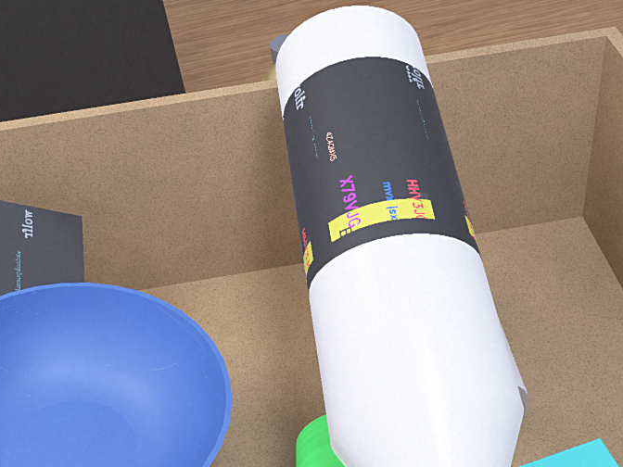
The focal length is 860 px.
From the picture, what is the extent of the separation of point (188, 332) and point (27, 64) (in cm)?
148.6

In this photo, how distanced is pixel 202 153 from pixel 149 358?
6.62 inches

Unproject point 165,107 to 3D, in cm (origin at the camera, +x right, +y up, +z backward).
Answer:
(-9.9, 8.5, -58.5)

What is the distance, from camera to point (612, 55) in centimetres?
58.4

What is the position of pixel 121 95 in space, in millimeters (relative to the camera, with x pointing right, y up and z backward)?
(-421, 306, -1924)

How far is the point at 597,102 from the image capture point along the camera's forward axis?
62.5 cm

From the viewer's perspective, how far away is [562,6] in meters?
2.247

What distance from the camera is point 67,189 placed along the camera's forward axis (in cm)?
62.0

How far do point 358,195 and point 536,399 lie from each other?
0.807ft

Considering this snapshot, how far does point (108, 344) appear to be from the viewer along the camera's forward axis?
0.515 meters

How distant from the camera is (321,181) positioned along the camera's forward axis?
0.426m

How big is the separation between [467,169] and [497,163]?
0.076 feet

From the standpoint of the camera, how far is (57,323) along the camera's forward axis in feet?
1.675

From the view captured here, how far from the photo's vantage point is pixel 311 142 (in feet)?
1.451

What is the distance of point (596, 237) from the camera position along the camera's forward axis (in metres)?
0.675

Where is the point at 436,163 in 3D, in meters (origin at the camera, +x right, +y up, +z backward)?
(0.062, 0.035, -0.426)
